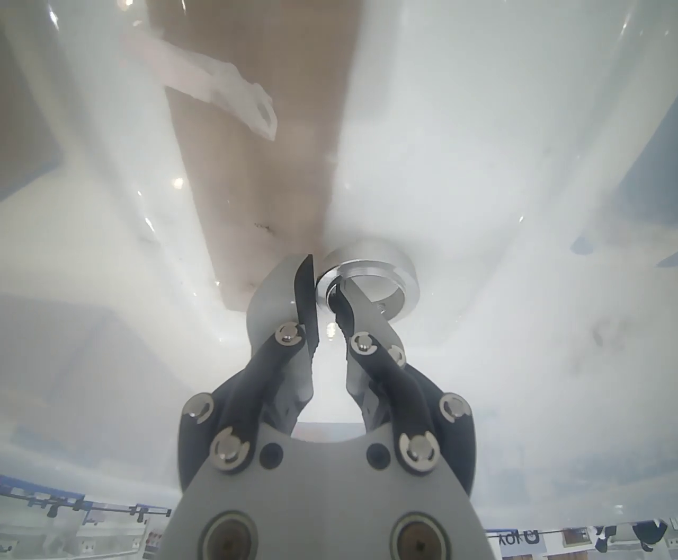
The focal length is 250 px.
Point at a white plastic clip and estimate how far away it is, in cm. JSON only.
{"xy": [233, 101], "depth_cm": 8.5}
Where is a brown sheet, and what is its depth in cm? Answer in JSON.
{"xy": [265, 159], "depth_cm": 9.9}
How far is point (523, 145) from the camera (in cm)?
8.7
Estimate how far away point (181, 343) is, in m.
0.201
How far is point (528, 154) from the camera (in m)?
0.089
